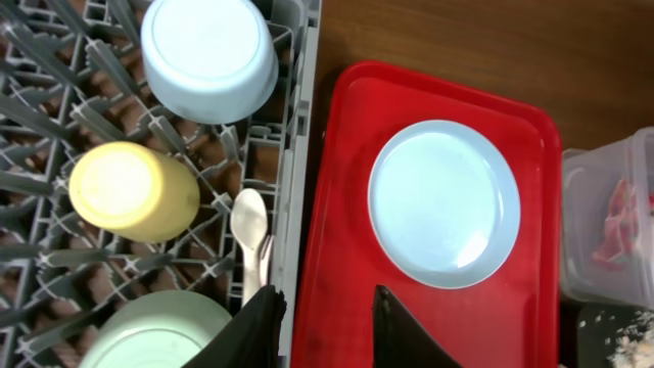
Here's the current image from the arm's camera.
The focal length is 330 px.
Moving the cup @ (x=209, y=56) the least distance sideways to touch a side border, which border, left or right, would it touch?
Left
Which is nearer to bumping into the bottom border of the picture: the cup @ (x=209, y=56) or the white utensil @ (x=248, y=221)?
The white utensil
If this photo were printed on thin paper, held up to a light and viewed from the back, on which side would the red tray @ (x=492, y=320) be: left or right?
Left
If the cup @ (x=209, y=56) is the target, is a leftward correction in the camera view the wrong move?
No
